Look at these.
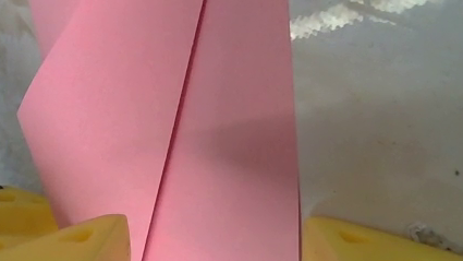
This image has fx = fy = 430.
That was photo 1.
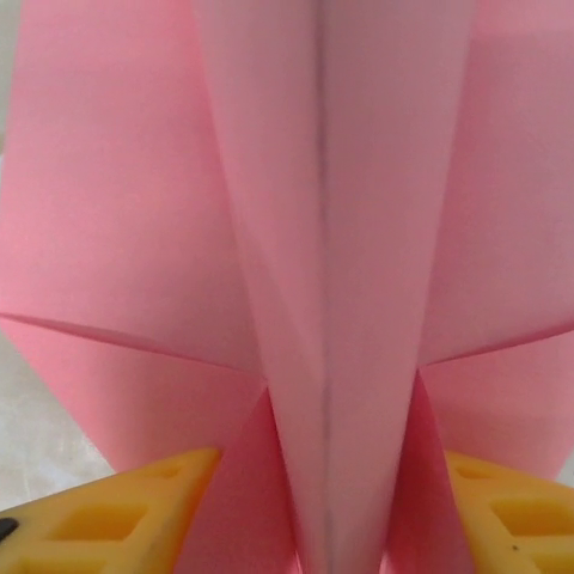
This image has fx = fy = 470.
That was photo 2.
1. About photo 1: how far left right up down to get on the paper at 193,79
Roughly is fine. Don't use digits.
zero inches left and one inch up
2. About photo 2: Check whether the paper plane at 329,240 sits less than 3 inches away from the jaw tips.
yep
